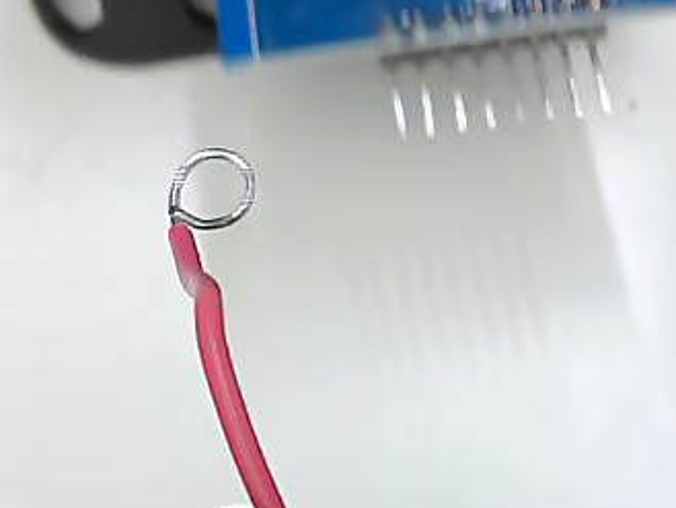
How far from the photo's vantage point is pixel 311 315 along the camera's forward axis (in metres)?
0.310

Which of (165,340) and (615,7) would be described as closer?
(615,7)

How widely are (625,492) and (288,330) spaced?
3.17 inches

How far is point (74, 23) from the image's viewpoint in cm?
33.7

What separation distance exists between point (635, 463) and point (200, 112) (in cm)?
13.0

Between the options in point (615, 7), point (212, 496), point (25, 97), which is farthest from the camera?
point (25, 97)

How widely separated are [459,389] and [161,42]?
4.25 inches

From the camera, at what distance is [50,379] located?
1.013ft

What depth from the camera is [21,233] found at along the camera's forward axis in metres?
0.324

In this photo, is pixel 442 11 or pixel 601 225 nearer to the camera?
pixel 442 11

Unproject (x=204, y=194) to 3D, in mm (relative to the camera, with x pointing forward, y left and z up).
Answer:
(324, 31, 14)

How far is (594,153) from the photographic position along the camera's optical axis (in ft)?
1.053

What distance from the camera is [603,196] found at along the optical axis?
0.316m

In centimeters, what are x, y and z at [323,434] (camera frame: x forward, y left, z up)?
(29.9, 0.3, -3.8)

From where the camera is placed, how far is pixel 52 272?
1.047 ft

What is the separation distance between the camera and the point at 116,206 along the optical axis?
1.066 feet

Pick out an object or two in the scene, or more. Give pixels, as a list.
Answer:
- red wire [227,410]
